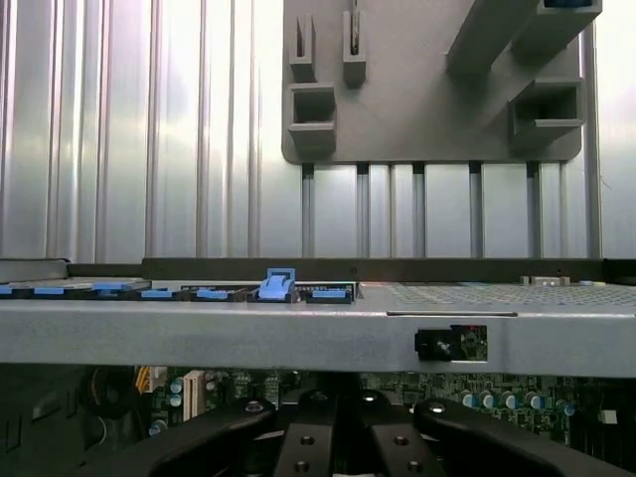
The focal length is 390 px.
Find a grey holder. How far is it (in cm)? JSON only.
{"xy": [547, 111], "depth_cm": 25.4}
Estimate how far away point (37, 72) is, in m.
0.30
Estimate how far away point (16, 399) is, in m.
0.17
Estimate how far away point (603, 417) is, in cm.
22.7
